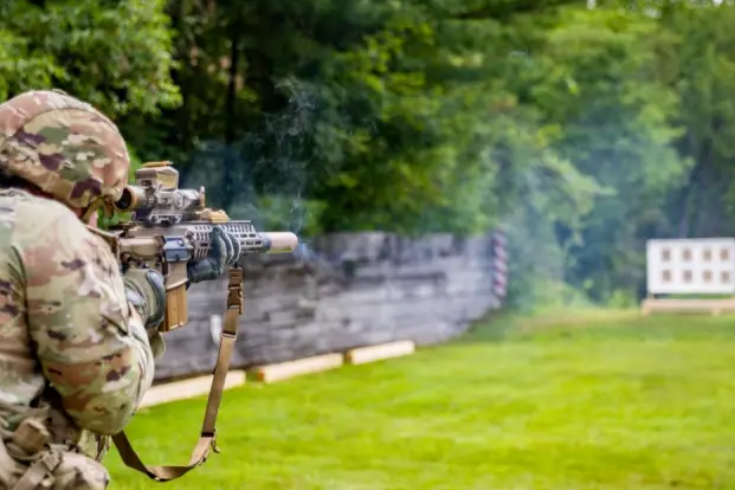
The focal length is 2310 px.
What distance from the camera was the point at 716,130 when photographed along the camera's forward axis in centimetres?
1273

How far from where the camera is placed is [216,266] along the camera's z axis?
5607 millimetres

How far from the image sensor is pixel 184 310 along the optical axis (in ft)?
17.1

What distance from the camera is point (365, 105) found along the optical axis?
1278cm

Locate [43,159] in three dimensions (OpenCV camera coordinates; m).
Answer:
(-0.53, -0.14, 3.75)

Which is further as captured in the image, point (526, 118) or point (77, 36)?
point (526, 118)

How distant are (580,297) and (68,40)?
13.2 ft

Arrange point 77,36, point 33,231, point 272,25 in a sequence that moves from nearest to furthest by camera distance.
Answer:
point 33,231 < point 77,36 < point 272,25

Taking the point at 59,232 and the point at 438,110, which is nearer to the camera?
the point at 59,232

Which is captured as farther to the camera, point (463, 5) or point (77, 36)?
point (463, 5)

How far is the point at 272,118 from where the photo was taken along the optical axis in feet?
40.2

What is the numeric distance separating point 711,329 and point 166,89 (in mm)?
3584

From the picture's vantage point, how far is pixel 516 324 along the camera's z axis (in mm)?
14081

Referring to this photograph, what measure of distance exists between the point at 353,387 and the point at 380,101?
1.64 m

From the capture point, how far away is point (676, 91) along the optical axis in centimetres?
1313

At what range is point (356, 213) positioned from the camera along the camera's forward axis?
45.2 ft

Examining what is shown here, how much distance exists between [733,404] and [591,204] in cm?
222

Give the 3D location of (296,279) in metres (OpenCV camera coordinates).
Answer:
(-0.41, 0.20, 13.49)

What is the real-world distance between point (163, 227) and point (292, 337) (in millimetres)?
7977

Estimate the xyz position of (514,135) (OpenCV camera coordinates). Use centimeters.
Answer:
(91, -68, 1426)

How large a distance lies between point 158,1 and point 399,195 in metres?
3.31

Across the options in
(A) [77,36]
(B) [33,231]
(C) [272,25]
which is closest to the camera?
(B) [33,231]

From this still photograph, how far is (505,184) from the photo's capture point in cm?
1439
